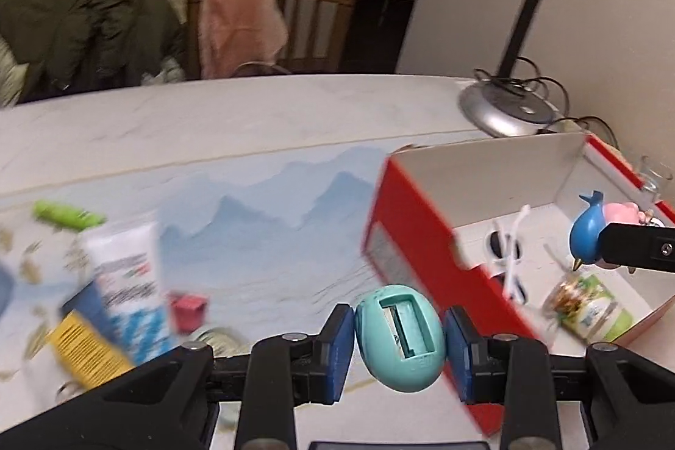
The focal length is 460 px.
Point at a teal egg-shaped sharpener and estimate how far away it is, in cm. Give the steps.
Location: (398, 327)
Edge pixels: (360, 350), (441, 327)
Size in the image = √((441 - 360)² + (350 - 327)²) = 84 px
Actual size ≈ 2.8 cm
Depth = focal length × actual size / size in the image = 460 × 2.8 / 84 = 15.3 cm
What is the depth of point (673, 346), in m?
0.424
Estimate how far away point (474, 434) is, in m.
0.309
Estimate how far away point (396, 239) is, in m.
0.368
